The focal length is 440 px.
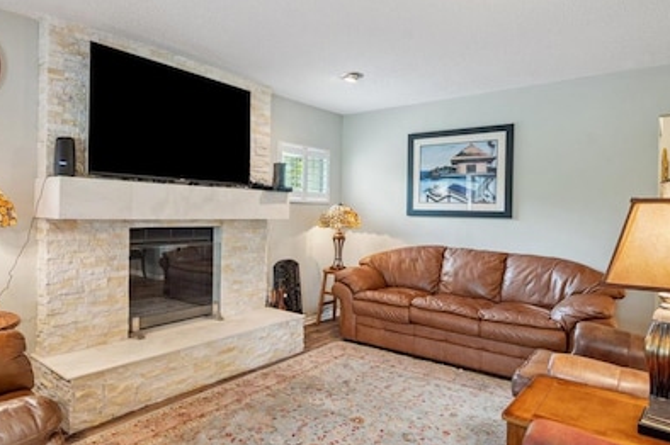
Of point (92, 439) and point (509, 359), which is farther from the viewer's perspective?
point (509, 359)

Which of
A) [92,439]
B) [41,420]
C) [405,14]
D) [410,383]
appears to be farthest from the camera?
[410,383]

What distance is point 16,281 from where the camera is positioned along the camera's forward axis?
8.43ft

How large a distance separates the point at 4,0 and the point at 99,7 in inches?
21.2

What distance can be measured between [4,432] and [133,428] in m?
1.54

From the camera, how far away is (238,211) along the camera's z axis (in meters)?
3.73

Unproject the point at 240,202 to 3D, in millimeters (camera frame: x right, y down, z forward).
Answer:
(-839, -171, 3742)

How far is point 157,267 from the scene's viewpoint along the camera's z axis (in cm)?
340

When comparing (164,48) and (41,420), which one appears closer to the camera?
(41,420)

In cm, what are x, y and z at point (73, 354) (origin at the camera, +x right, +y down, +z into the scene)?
(-171, 86, 271)

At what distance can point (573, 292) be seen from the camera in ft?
13.1

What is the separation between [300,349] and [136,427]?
1717mm

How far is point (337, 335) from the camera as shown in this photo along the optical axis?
4601 mm

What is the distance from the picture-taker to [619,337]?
9.20ft

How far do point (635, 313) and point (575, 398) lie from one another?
105 inches

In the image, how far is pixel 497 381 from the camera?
3.62 metres

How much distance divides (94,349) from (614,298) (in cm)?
388

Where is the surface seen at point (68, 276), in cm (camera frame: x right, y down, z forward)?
(-177, 35, 273)

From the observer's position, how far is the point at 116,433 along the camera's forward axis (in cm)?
238

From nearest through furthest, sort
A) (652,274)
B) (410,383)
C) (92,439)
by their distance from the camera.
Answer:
(652,274) < (92,439) < (410,383)

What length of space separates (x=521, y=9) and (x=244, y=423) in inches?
117

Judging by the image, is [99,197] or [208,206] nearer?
[99,197]

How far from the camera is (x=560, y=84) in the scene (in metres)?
4.41
